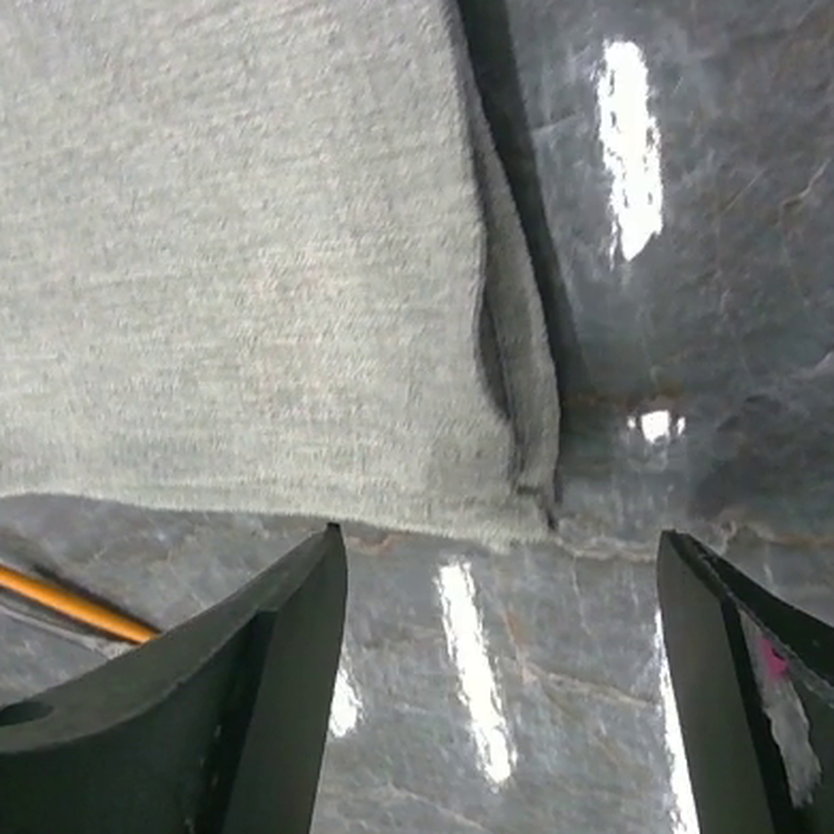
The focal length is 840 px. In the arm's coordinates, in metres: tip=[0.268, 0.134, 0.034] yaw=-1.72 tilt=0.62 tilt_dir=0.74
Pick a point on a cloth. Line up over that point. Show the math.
Cloth: at (182, 248)
Going straight down, the gripper lands at: (546, 505)
Gap right in the image ≈ -0.089 m
Gap up in the image ≈ 0.039 m
Image right, in the arm's axes = (cos(yaw), sin(yaw)) = (cos(-1.72), sin(-1.72)) = (-0.149, -0.989)
Image up, in the arm's axes = (-sin(yaw), cos(yaw)) = (0.989, -0.149)
Move = gap right × image right + gap up × image up = -0.089 × (-0.149, -0.989) + 0.039 × (0.989, -0.149) = (0.052, 0.082) m
New position = tip + move = (0.268, 0.134) + (0.052, 0.082) = (0.320, 0.216) m
Distance to move = √(0.052² + 0.082²) = 0.097 m
Already lined up (within 0.02 m)? 0.097 ≥ 0.02, so no
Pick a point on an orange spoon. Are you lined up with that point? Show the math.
Orange spoon: at (116, 626)
Going straight down, the gripper lands at: (546, 505)
Gap right in the image ≈ -0.163 m
Gap up in the image ≈ -0.100 m
Image right, in the arm's axes = (cos(yaw), sin(yaw)) = (cos(-1.72), sin(-1.72)) = (-0.149, -0.989)
Image up, in the arm's axes = (-sin(yaw), cos(yaw)) = (0.989, -0.149)
Move = gap right × image right + gap up × image up = -0.163 × (-0.149, -0.989) + (-0.100) × (0.989, -0.149) = (-0.075, 0.176) m
New position = tip + move = (0.268, 0.134) + (-0.075, 0.176) = (0.193, 0.310) m
Distance to move = √((-0.075)² + 0.176²) = 0.191 m
Lined up (within 0.02 m)? 0.191 ≥ 0.02, so no
